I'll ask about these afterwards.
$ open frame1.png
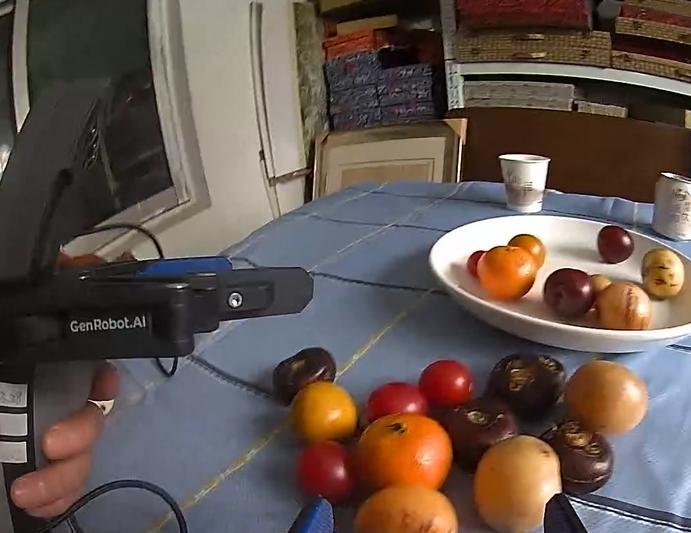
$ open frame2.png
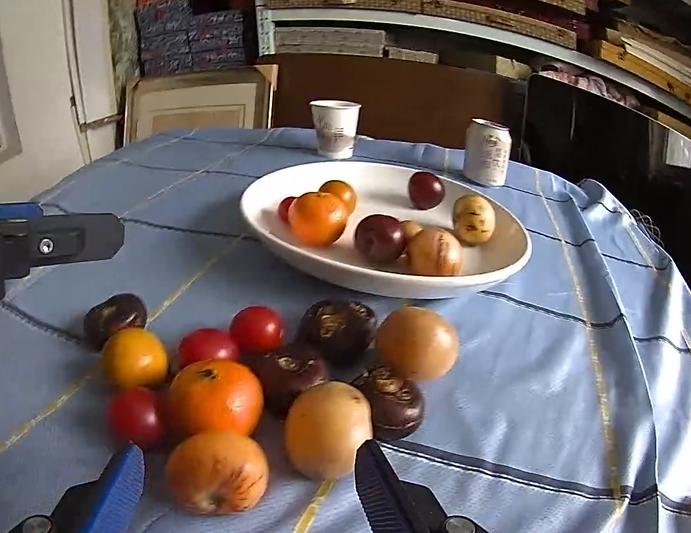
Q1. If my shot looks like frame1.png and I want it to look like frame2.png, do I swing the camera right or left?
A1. Right.

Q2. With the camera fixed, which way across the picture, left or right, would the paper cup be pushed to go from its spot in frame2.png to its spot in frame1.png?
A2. Right.

